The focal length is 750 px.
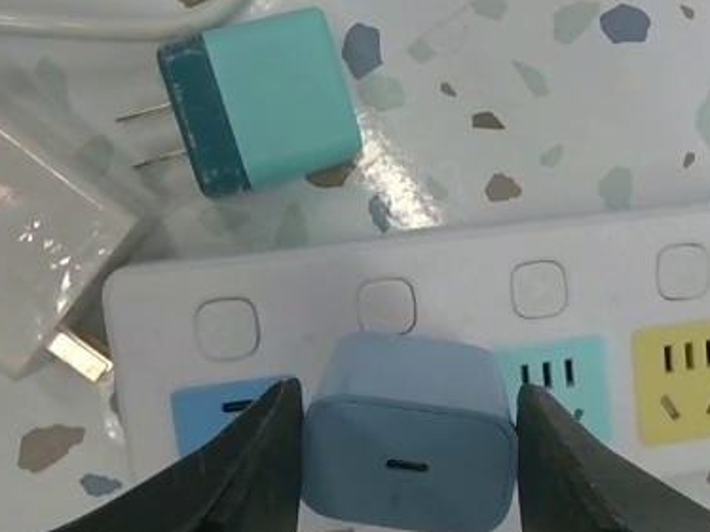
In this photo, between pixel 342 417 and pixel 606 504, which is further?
pixel 342 417

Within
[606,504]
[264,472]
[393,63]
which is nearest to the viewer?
[606,504]

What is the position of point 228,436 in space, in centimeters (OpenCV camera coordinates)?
(-1.9, 2.6, 11.2)

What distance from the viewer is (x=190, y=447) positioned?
0.645 feet

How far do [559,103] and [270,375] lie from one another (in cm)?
11.9

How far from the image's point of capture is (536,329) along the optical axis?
200 millimetres

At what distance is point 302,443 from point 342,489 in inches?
0.47

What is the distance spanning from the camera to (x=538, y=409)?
12.3cm

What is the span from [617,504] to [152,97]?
181 millimetres

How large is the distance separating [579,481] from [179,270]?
13.0cm

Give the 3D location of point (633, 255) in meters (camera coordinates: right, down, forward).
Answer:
(0.077, -0.003, 0.201)

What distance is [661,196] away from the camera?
0.23 m

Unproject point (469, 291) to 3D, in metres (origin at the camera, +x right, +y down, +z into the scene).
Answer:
(0.031, 0.007, 0.199)

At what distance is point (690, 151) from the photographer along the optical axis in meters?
0.23

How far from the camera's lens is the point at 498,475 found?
0.459 ft

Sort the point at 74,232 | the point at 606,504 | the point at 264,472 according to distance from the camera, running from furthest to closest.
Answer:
the point at 74,232 → the point at 264,472 → the point at 606,504

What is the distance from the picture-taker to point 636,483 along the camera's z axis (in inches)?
3.52

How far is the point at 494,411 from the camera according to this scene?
0.14 m

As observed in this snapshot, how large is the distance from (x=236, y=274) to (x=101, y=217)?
36 mm

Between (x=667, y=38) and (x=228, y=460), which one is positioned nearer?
(x=228, y=460)

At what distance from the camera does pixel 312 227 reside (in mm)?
226

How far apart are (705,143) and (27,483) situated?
23.2cm
